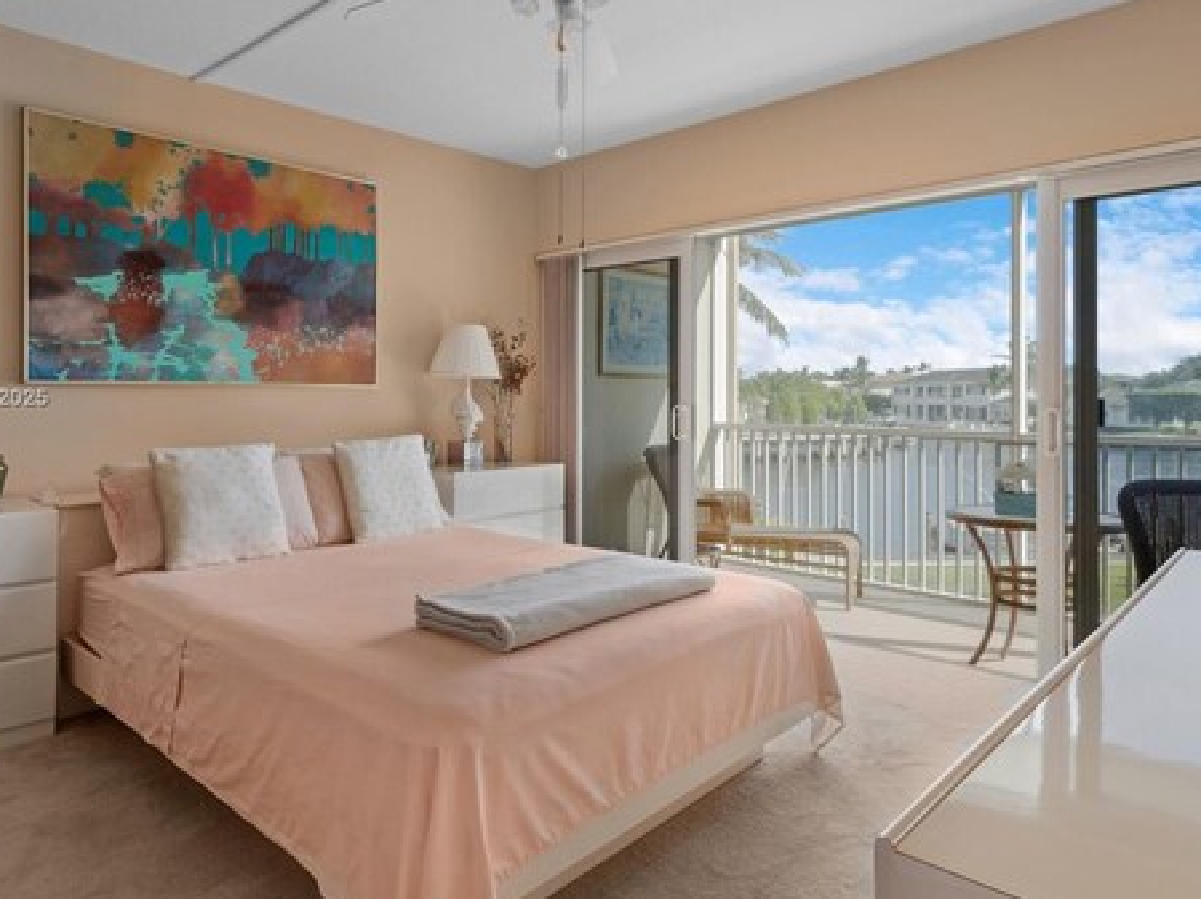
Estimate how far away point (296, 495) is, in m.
3.384
